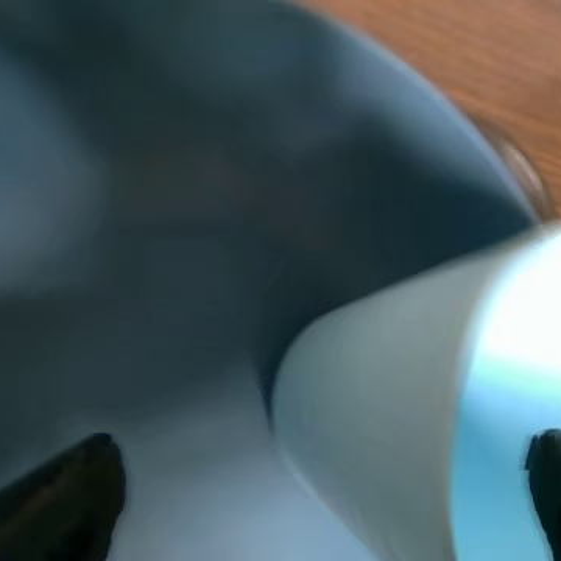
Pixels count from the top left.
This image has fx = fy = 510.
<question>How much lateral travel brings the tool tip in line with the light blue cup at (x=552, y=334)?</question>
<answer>Right 5.5 cm</answer>
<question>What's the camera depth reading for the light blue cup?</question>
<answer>11.8 cm</answer>
